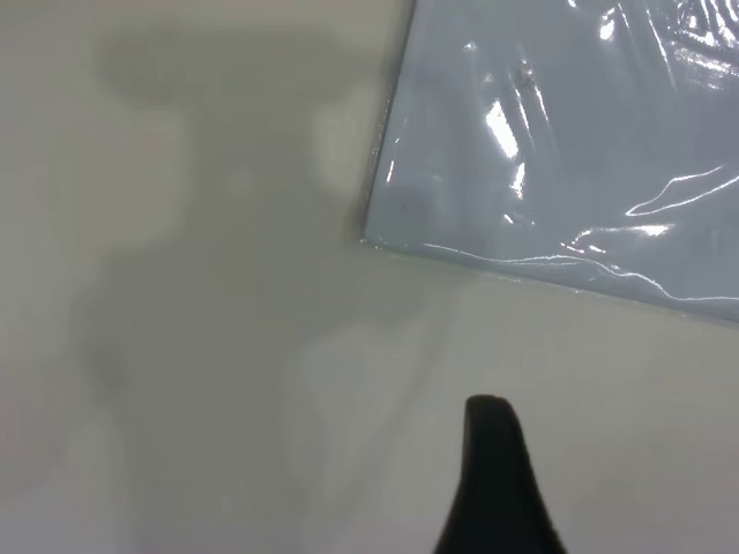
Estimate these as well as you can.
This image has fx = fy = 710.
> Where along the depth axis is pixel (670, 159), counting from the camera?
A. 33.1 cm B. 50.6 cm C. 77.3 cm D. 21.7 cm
A.
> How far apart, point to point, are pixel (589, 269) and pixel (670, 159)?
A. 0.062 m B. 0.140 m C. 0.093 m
A.
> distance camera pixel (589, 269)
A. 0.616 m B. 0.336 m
B.
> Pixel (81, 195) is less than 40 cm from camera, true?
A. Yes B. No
A.
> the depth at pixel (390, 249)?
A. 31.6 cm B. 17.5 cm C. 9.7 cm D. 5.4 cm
A.
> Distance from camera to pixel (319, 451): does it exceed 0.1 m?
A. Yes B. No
A.
